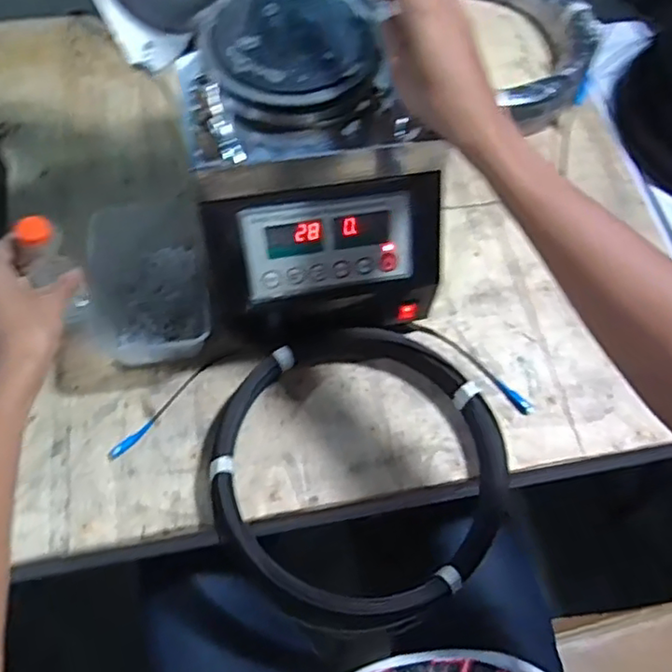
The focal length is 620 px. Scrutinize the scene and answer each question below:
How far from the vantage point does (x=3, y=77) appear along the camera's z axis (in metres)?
0.86

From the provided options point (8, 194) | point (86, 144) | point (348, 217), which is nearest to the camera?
point (348, 217)

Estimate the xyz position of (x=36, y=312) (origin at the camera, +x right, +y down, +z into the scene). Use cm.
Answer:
(-25.6, -2.0, 52.6)

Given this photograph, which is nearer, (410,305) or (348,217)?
(348,217)

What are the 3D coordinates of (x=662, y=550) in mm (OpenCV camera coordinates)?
(593, 389, 1118)

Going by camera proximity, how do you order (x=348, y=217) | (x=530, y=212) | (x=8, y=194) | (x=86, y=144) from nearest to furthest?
1. (x=530, y=212)
2. (x=348, y=217)
3. (x=8, y=194)
4. (x=86, y=144)

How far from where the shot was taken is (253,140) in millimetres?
518

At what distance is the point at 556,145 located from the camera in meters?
0.81

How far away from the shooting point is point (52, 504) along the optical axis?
59.7 centimetres

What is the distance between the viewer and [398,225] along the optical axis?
564mm

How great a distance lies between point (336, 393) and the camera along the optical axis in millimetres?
658

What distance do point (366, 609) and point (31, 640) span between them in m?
0.85

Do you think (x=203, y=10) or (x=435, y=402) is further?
(x=435, y=402)

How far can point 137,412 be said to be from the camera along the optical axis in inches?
25.23

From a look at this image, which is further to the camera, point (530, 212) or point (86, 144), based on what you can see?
point (86, 144)

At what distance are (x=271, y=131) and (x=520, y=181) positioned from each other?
8.64 inches

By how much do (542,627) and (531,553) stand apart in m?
0.61

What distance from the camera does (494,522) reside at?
0.58 metres

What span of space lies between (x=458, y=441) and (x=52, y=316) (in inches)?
16.05

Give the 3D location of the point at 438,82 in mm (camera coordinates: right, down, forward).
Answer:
(71, -177, 430)

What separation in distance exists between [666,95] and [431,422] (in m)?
0.55

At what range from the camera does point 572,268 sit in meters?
0.40

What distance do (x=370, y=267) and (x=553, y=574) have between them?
898mm
